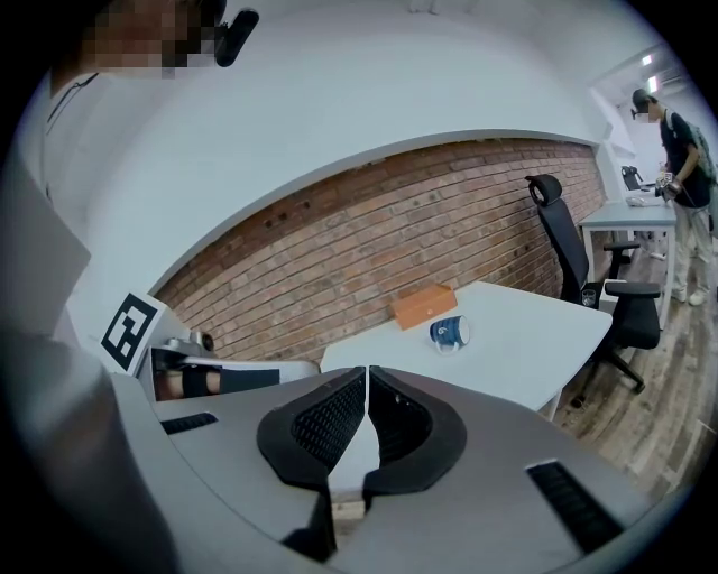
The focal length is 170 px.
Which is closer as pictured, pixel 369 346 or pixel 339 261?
pixel 369 346

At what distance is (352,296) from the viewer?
73.7 centimetres

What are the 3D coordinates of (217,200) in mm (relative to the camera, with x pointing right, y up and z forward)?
(-605, 350, 519)

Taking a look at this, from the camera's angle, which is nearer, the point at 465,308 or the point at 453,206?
the point at 465,308

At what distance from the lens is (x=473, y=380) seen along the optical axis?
290mm

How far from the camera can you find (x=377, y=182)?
0.671m

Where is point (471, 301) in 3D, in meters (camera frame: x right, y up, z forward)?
(0.411, -0.059, 0.595)

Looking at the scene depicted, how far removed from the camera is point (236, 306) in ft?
2.386

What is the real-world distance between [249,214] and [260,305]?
1.357 ft

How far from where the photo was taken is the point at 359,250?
0.711m

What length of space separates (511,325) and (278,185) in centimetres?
86.8

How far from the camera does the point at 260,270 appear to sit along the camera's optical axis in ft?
2.324

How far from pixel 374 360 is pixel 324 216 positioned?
595mm

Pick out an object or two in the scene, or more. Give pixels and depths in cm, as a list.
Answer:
- cup (449, 332): 39.7 cm
- brick wall (370, 241): 70.7 cm

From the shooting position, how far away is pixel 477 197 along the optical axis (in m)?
0.690

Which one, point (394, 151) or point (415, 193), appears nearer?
point (394, 151)

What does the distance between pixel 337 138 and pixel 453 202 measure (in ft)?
1.865

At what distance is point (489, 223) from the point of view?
2.325 ft
